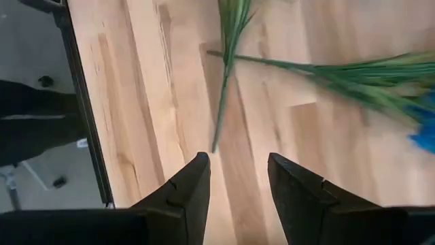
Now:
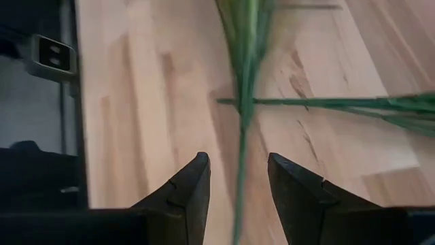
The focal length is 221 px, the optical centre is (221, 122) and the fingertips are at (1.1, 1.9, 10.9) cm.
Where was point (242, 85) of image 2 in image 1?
[229, 46]
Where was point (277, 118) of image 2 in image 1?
[248, 69]
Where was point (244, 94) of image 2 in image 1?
[229, 52]
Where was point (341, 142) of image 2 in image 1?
[283, 88]
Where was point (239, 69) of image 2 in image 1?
[227, 30]
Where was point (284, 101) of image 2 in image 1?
[254, 59]
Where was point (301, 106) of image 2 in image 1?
[263, 63]
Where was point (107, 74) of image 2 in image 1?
[101, 12]
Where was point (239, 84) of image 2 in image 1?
[226, 44]
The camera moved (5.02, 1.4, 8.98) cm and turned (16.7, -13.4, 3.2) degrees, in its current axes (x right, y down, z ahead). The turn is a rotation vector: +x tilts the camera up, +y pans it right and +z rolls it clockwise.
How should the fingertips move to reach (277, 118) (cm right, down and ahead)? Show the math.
Same point in image 1: (248, 69)
Lens distortion: small
With the camera's turn undone = (248, 69) rotated by (-16.7, 13.4, -3.2) degrees = (300, 131)
Disparity in x = 300 - 277 = 23 px
Pixels from centre = 300 - 221 = 79 px
Depth = (focal length * move right - pixels from centre * move ahead) / disparity = (221 * 5.02 - 79 * 8.98) / 23 = (1109.42 - 709.42) / 23 = 400 / 23 = 17.4 cm
Right of the camera = (x - centre x) * depth / focal length = (277 - 221) * 17.4 / 221 = 4.4 cm
Down from the camera = (y - centre y) * depth / focal length = (118 - 122) * 17.4 / 221 = -0.3 cm
Offset = (right, down, depth) - fingertips = (4.4, -0.3, 17.4) - (1.1, 1.9, 10.9) = (3.3, -2.2, 6.5) cm
Would the fingertips close on that exact spot? no
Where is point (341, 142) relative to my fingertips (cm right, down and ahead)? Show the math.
Same point in image 1: (283, 88)
Lens distortion: small
With the camera's turn undone = (283, 88) rotated by (-16.7, 13.4, -3.2) degrees = (343, 148)
Disparity in y = 148 - 142 = 6 px, too small to triangulate
Depth ≈ 15.4 cm
Right of the camera = (x - centre x) * depth / focal length = (341 - 221) * 15.4 / 221 = 8.4 cm
Down from the camera = (y - centre y) * depth / focal length = (142 - 122) * 15.4 / 221 = 1.4 cm
Offset = (right, down, depth) - fingertips = (8.4, 1.4, 15.4) - (1.1, 1.9, 10.9) = (7.3, -0.5, 4.5) cm
Would the fingertips close on that exact spot? no
